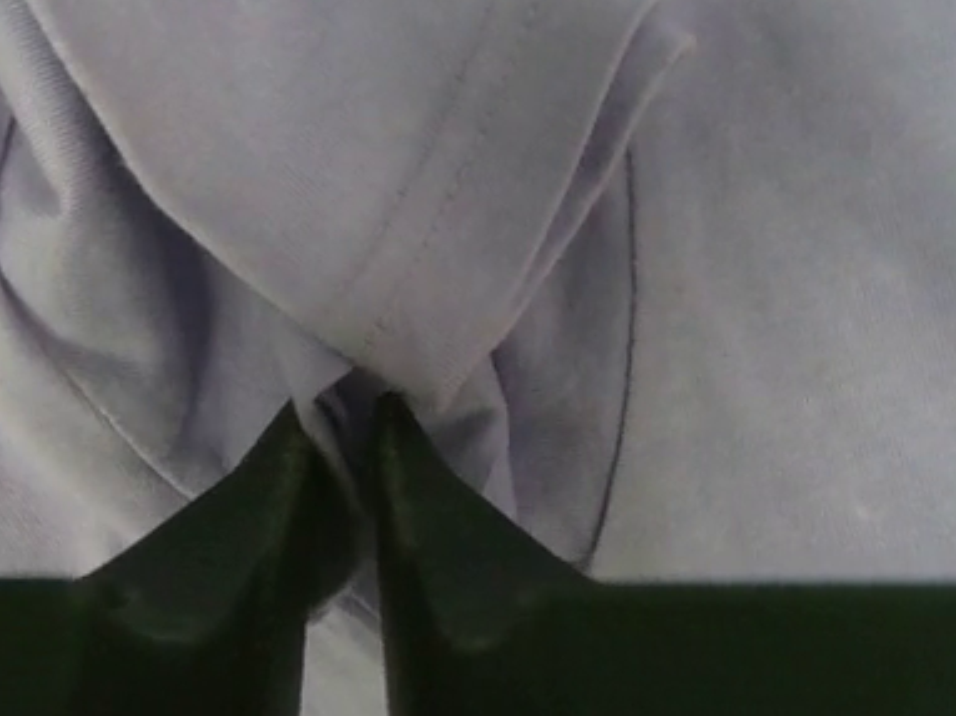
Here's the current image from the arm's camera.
Operator: Still short of the cloth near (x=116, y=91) after the jaws advance 0.0084 m straight ahead?
Robot: yes
Operator: Which direction, left or right, aligns the end effector with the cloth?
Robot: left
